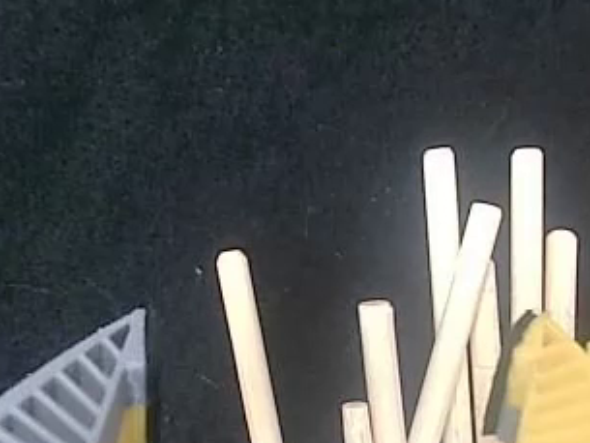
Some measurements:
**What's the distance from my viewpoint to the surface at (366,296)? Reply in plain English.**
Approximately 16.9 centimeters.

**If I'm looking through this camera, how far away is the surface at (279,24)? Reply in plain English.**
Somewhere near 16.9 centimeters.

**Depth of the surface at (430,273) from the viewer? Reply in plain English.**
17.1 centimeters or so.

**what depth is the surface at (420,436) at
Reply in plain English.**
The camera is 16.7 centimeters from the surface at (420,436).

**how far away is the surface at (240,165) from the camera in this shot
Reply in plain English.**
Close to 16.8 centimeters.

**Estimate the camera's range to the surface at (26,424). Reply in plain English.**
Approximately 10.2 centimeters.

